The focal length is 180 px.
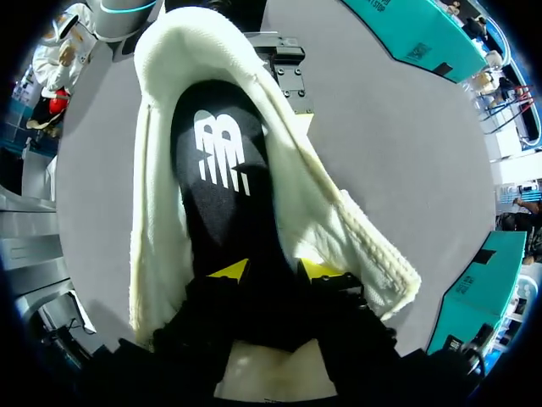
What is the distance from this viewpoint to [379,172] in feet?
0.525

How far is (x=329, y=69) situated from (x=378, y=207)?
0.538 feet

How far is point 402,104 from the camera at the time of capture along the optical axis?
0.170 meters

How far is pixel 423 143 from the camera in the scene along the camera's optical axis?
0.552 ft

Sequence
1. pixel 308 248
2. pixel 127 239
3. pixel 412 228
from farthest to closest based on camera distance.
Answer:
pixel 412 228
pixel 127 239
pixel 308 248

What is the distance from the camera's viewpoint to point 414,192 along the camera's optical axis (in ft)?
0.533

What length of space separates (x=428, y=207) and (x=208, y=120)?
0.249m

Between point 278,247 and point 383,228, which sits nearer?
point 278,247

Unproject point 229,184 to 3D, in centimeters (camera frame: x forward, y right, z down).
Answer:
(11.1, -2.9, -0.7)

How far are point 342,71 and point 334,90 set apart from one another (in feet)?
0.124

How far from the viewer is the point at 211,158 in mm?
106

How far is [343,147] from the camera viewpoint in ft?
0.520

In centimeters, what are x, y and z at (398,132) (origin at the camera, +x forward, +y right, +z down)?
(16.5, 14.5, -7.4)

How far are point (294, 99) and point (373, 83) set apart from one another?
5.55 inches

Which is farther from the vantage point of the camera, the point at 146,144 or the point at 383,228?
the point at 383,228

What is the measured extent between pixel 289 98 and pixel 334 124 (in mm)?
65

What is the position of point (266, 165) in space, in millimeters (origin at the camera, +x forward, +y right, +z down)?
(115, -6, -19)

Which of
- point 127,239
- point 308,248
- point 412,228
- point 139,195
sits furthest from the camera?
point 412,228

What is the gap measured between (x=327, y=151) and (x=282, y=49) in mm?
98

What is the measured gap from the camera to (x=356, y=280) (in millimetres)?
75

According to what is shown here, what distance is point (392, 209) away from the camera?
0.159 m

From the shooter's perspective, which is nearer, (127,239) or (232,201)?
(232,201)

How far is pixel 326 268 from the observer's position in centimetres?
9.1
